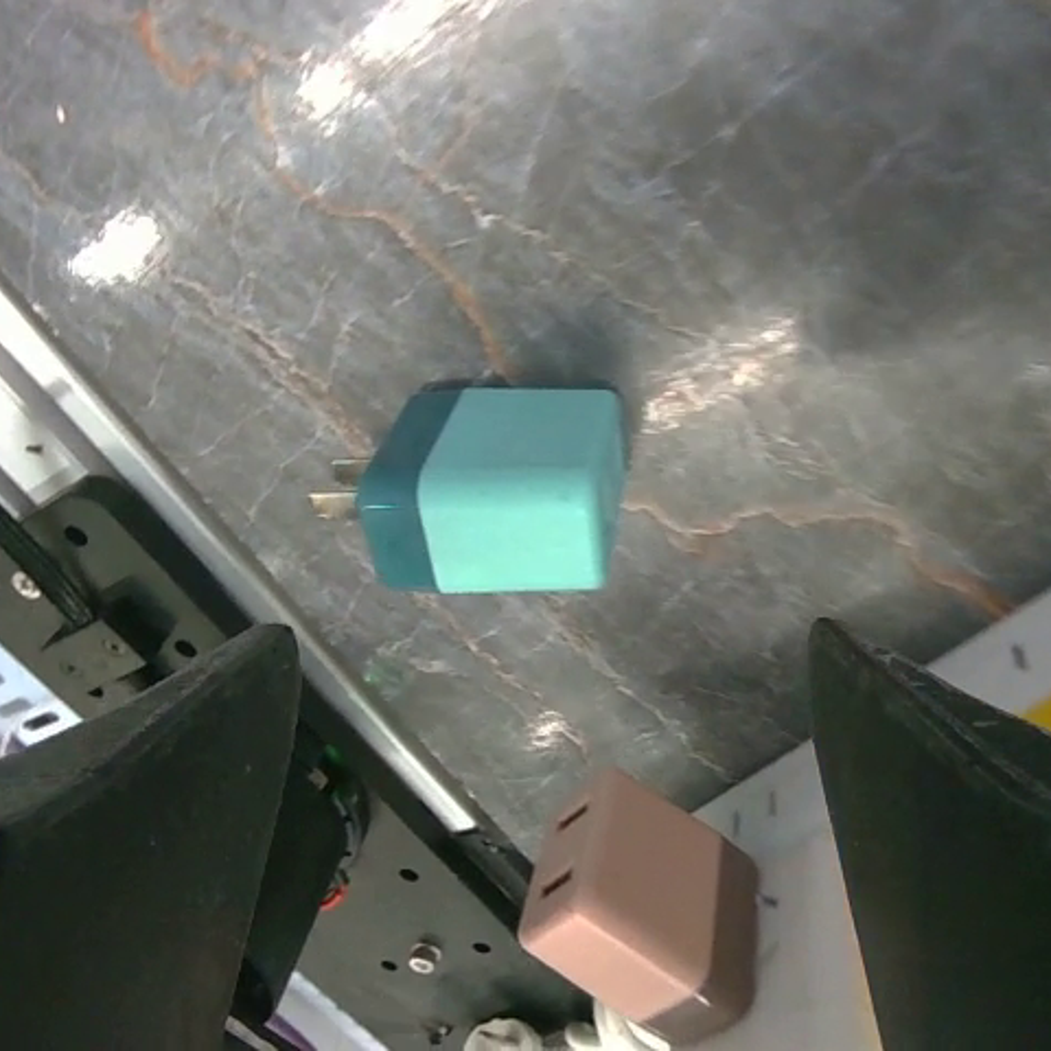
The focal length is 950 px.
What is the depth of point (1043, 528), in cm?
19.5
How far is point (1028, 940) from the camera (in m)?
0.080
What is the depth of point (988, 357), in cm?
17.7
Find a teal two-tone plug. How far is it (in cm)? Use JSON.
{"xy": [484, 493], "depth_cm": 16.7}
